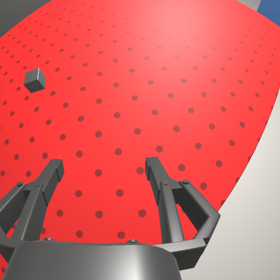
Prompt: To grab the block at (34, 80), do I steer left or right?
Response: left

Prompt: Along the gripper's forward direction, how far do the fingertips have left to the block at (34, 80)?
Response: 243mm

